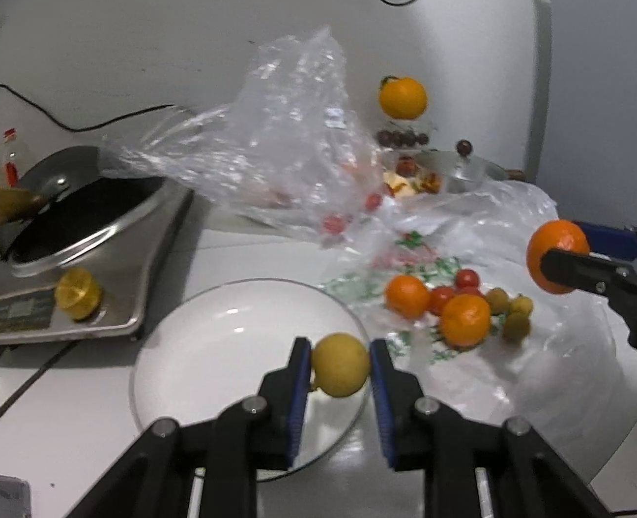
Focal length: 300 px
**Question:** Give the pixel coordinates of the white plate.
**Answer:** x=183, y=349

**Question:** How far is the stove at x=94, y=260 from me, looking through this camera? A rough figure will do. Don't use digits.
**Answer:** Twenty-three centimetres

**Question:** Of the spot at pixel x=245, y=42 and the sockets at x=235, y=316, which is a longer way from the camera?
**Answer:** Can't see any sockets

**Question:** What is the distance between the camera and the spot at pixel x=385, y=205? A rough figure will do. Don't use digits.
**Answer:** Thirty centimetres

